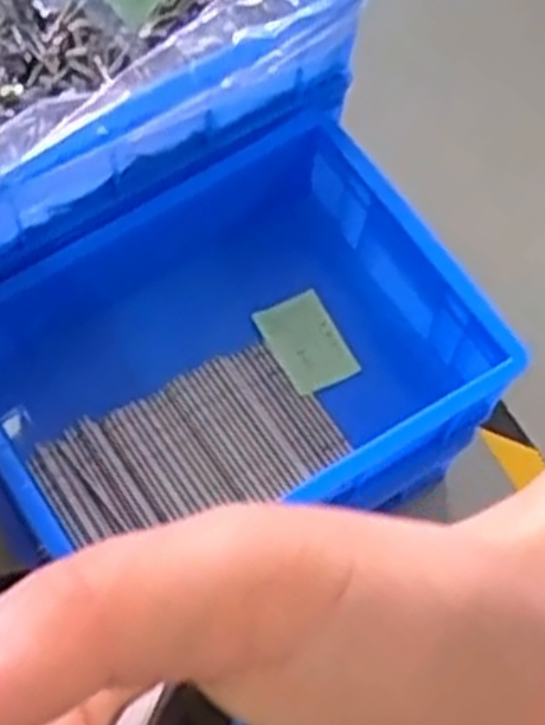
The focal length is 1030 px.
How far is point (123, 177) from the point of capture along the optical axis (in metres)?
0.883

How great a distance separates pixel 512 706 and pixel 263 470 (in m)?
0.721

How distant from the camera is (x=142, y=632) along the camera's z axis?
12.8 cm

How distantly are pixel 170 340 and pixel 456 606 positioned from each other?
0.834 metres

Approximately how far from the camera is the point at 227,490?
0.856 m

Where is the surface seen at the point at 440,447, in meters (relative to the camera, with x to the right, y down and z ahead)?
(0.149, 0.078, 0.931)

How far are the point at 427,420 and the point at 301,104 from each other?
0.290 meters

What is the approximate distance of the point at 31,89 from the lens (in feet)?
2.924

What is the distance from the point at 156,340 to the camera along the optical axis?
0.963m

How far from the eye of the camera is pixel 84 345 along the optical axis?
931 mm

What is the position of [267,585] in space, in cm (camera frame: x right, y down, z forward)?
(-0.1, 3.0, 13.5)

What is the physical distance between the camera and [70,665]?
124 mm

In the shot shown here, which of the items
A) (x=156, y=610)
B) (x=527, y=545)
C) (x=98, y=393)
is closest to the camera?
(x=156, y=610)

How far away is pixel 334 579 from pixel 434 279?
2.478ft

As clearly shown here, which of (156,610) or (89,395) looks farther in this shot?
(89,395)

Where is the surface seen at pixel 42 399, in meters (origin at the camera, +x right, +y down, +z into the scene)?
(-0.207, 0.033, 0.920)

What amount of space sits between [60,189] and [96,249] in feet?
0.316

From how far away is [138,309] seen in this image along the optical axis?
948 millimetres

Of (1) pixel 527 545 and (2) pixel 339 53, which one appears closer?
(1) pixel 527 545

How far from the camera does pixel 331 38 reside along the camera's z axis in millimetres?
861

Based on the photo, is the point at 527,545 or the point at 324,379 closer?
the point at 527,545

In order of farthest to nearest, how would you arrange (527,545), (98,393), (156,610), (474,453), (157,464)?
(474,453) → (98,393) → (157,464) → (527,545) → (156,610)

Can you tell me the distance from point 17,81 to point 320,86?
0.255 metres
